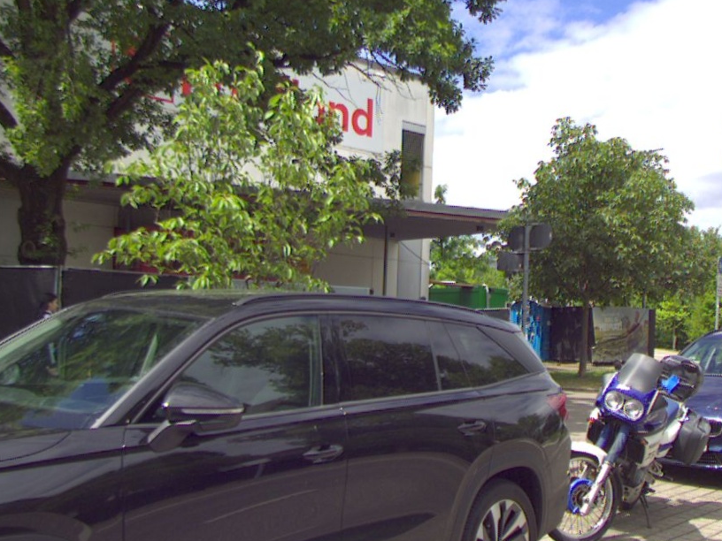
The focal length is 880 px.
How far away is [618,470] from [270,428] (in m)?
3.62

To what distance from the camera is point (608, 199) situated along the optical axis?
2233 cm

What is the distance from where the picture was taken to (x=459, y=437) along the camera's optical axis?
14.4 feet

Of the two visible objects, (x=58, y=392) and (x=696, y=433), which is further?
(x=696, y=433)

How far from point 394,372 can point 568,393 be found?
44.5 inches

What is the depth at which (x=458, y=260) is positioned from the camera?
41121mm

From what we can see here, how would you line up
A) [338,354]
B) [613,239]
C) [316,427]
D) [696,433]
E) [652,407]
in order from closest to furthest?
[316,427] → [338,354] → [652,407] → [696,433] → [613,239]

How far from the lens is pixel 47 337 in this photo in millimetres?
4305

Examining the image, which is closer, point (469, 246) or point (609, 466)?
point (609, 466)

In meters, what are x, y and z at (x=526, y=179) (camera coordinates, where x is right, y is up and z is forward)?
(4.39, 2.31, 23.58)

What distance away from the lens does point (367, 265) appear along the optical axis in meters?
31.6

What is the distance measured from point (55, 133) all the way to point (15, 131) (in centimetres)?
62

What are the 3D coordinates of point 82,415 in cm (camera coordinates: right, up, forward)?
(-99, -50, 311)

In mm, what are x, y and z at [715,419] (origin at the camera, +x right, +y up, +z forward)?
(3004, -1219, 7326)

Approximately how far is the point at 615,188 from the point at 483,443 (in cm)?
1830

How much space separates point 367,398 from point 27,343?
67.5 inches

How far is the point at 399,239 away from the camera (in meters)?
32.5

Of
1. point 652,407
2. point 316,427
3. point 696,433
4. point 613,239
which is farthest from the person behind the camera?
point 613,239

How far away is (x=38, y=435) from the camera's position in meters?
2.83

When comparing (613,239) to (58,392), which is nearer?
(58,392)

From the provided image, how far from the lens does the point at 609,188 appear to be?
21868mm

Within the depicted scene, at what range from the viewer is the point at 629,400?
6.21 metres

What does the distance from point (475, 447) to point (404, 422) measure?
48 centimetres
